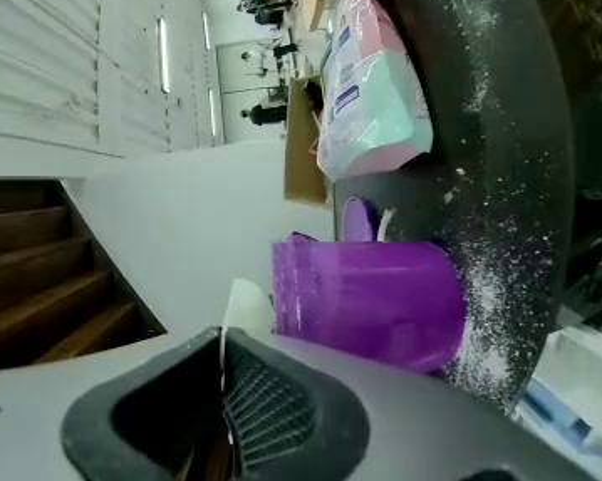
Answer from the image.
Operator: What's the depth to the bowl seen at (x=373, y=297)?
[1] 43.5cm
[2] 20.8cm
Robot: [2] 20.8cm
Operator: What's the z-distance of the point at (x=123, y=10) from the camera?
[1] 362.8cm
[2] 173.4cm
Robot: [2] 173.4cm
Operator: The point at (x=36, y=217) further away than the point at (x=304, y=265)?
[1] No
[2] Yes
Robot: [2] Yes
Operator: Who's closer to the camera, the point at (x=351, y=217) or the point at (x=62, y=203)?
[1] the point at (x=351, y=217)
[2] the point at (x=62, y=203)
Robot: [1] the point at (x=351, y=217)
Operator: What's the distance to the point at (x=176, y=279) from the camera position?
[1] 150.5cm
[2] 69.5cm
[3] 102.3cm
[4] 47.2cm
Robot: [1] 150.5cm
